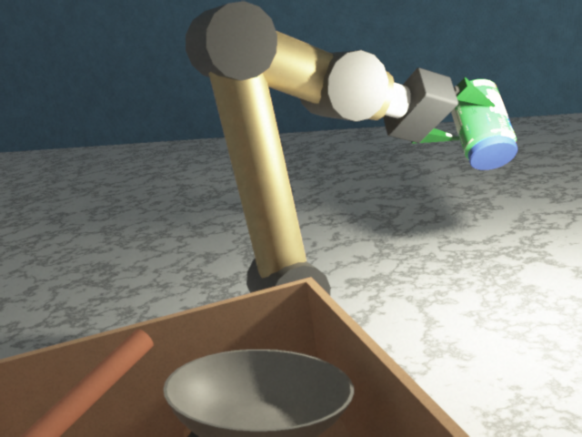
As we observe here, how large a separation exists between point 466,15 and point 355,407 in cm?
213.0

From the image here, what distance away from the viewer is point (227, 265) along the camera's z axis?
1363 millimetres

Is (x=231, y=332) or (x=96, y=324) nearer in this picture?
(x=231, y=332)

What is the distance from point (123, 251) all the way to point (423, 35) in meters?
1.63

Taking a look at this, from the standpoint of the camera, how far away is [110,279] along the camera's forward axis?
139.2 cm

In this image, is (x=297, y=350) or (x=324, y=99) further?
(x=324, y=99)

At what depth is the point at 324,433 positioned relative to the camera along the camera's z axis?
0.75 m

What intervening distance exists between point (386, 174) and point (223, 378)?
1380mm

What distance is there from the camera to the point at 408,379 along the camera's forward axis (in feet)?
1.77

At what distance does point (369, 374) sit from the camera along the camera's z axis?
61.8cm

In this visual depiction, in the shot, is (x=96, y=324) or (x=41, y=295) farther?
(x=41, y=295)

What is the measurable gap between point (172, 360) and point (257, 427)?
212 millimetres

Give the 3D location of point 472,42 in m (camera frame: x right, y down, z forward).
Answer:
(0.735, -0.713, 2.474)

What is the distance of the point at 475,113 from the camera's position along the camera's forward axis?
99.5cm

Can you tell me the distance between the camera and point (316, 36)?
2.75 m

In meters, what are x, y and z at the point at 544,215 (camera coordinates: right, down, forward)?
(0.566, -0.007, 1.366)

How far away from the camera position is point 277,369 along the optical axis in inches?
25.46
